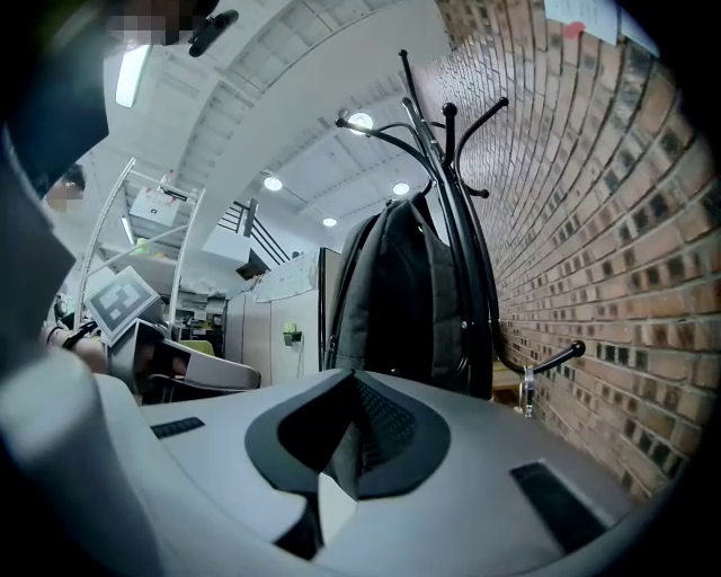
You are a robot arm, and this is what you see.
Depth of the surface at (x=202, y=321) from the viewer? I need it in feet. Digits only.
9.8
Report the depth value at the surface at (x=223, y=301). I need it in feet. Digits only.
11.2
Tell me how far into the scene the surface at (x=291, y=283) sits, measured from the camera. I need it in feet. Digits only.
5.6
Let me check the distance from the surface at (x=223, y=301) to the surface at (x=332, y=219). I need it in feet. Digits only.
15.0
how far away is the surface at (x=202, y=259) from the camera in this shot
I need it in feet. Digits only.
9.6
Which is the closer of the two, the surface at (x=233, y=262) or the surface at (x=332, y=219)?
surface at (x=233, y=262)
